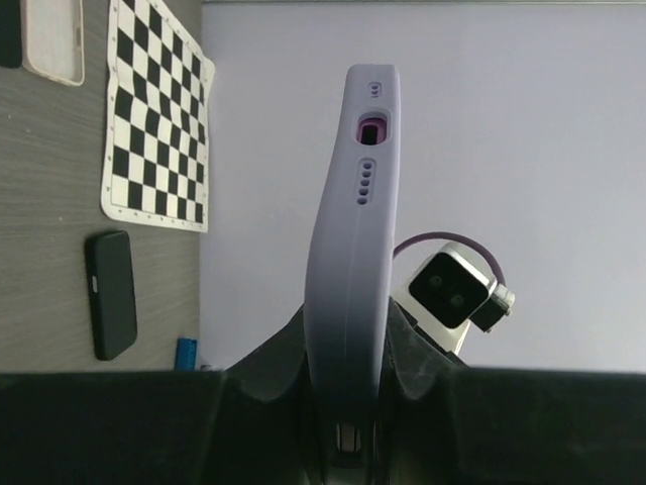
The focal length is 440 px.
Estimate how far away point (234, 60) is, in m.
0.85
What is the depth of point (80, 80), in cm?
46.7
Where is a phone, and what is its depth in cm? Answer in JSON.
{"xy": [109, 272], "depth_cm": 51.9}
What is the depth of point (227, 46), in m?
0.85
